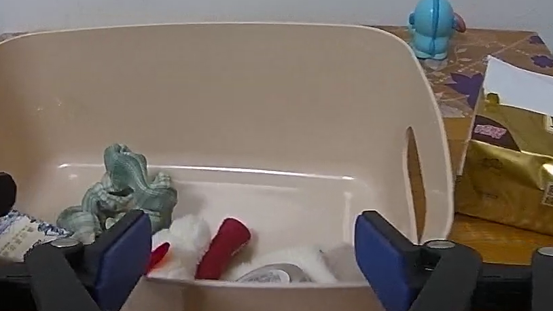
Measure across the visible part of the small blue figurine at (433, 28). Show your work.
Actual span: about 4.8 cm
Opposite edges: (411, 13), (449, 39)
Apparent span = sqrt((449 - 411)^2 + (39 - 13)^2) = 46 px
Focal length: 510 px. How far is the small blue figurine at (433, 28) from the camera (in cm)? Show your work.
Distance = focal length * actual span / apparent span = 510 * 4.8 / 46 = 53.2 cm
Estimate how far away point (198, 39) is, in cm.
33.8
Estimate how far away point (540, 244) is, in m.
0.296
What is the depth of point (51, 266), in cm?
8.5
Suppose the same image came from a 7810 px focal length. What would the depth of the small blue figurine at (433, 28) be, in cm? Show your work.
Distance = focal length * actual span / apparent span = 7810 * 4.8 / 46 = 815.0 cm
